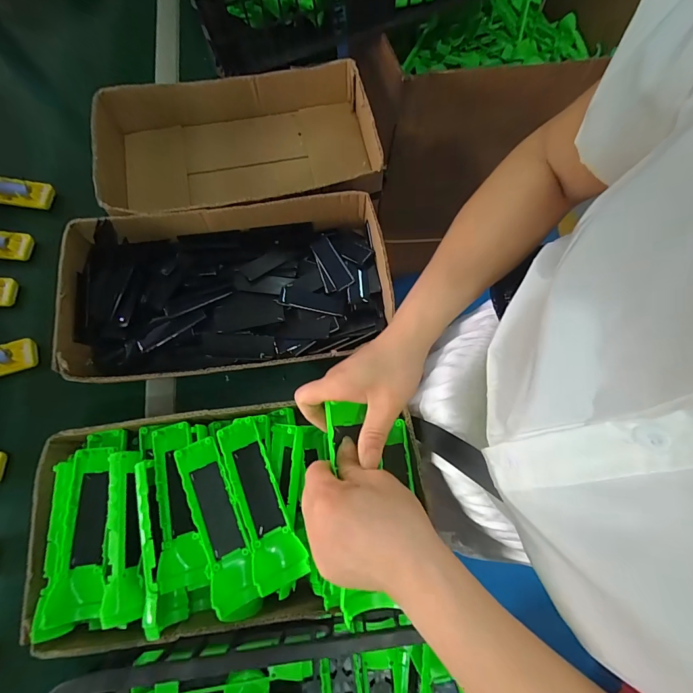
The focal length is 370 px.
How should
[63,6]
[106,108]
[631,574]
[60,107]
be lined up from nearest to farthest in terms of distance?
[631,574] < [106,108] < [63,6] < [60,107]

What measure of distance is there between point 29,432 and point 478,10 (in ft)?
3.913

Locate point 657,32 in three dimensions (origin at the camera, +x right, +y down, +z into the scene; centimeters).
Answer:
(15.9, -16.1, 18.8)

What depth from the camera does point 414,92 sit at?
2.119ft

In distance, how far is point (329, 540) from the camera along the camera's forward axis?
0.244 m

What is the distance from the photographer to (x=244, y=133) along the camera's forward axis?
0.614 meters

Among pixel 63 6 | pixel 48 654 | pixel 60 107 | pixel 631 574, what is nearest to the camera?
pixel 631 574

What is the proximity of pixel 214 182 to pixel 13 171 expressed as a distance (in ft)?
2.566

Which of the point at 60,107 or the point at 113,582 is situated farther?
the point at 60,107

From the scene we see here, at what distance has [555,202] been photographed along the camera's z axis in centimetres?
30.0

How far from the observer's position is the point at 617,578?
171mm

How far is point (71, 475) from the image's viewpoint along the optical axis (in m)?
0.403

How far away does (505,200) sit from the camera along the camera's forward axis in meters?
0.301

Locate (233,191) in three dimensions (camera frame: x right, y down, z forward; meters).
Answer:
(-0.199, -0.275, 0.642)

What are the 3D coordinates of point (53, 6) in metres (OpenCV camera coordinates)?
(-0.732, -0.851, 0.901)

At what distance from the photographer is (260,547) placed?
353 mm

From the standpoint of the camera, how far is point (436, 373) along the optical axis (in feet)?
1.388

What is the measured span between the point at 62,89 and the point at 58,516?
1227mm

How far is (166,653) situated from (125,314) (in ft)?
1.274

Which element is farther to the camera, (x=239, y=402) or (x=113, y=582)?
(x=239, y=402)

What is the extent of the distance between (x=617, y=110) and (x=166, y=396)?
1.802ft

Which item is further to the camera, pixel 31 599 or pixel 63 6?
pixel 63 6

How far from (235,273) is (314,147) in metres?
0.276
